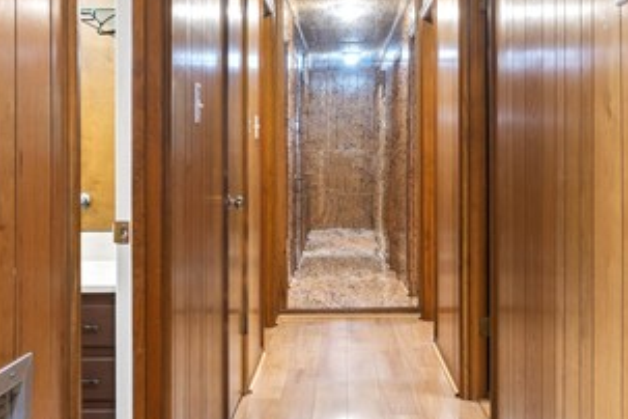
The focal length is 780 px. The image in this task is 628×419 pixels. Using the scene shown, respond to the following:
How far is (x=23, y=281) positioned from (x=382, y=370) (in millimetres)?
3234

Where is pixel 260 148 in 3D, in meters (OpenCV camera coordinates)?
(-0.32, -0.37, 4.66)

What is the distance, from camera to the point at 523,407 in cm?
245

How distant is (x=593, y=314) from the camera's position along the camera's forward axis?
5.66 ft

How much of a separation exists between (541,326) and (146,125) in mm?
1226

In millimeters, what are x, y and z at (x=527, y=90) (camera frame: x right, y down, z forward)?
(654, -365, 2315)

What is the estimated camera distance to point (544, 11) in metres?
2.11

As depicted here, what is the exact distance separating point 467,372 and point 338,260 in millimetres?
5131

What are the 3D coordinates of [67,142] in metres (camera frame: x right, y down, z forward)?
(-0.40, -0.11, 1.28)

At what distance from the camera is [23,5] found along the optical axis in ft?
3.65

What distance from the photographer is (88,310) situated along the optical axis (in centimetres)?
231

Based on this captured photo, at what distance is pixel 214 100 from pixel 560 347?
1.51 m

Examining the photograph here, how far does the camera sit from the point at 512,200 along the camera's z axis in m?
2.56

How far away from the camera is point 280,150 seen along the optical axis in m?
5.60

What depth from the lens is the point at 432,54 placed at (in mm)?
4917

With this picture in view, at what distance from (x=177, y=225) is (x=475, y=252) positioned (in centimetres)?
182

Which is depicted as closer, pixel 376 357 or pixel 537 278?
pixel 537 278

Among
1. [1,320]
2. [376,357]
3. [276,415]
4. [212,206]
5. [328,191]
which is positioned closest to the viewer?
[1,320]

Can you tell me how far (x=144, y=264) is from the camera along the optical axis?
2.05 m

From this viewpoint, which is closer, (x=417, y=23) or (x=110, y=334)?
(x=110, y=334)

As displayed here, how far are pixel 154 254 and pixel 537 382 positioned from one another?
3.78ft

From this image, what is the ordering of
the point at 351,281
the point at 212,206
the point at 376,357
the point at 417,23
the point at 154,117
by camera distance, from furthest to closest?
the point at 351,281, the point at 417,23, the point at 376,357, the point at 212,206, the point at 154,117

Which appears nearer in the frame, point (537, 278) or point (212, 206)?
point (537, 278)
